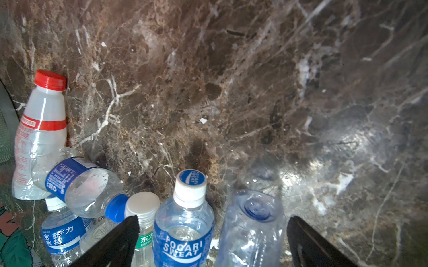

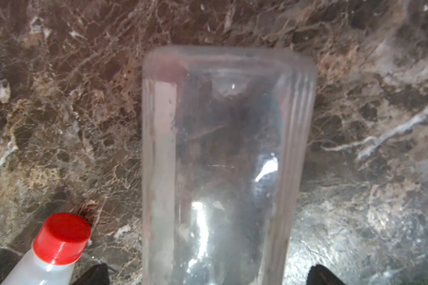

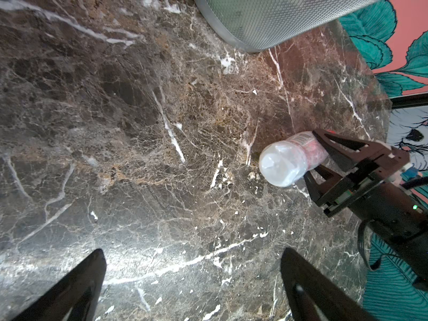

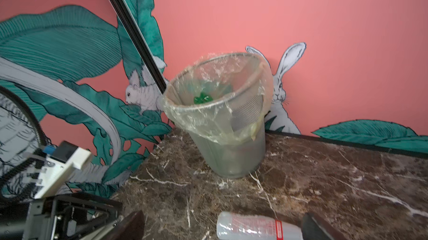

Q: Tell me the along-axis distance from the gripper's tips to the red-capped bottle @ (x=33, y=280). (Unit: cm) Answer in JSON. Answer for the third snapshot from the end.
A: {"value_cm": 2.8}
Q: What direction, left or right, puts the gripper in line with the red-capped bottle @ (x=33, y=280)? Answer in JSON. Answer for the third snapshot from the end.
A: {"value": "left"}
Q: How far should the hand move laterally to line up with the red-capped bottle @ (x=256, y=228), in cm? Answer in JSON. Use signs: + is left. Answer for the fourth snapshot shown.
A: {"left_cm": -7.9}
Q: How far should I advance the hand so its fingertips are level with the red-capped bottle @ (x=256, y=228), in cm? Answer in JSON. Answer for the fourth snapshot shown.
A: {"value_cm": 15.4}
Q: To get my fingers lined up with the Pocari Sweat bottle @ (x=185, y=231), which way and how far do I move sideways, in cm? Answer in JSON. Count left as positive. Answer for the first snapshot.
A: {"left_cm": 2.3}
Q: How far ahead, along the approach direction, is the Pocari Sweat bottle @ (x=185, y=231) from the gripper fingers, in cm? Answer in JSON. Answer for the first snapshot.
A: {"value_cm": 2.5}
